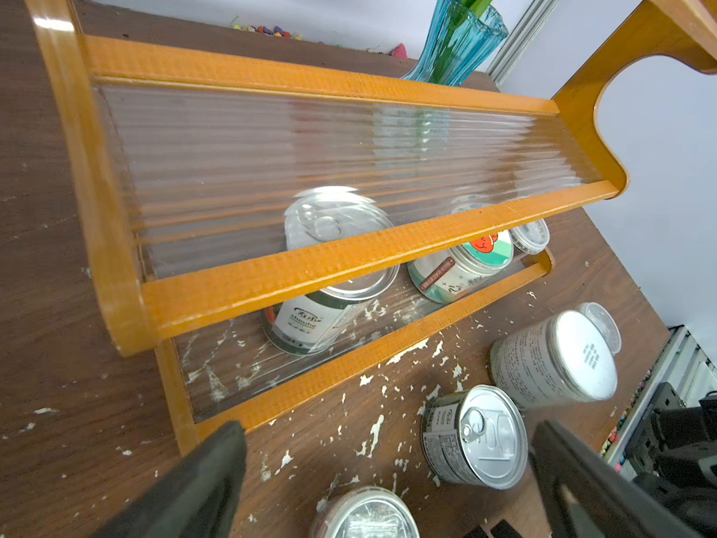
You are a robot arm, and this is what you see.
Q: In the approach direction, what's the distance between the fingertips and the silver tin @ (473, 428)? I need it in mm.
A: 106 millimetres
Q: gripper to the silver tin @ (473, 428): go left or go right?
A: Right
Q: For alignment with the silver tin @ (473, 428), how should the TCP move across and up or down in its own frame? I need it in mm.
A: Right by 73 millimetres; down by 142 millimetres
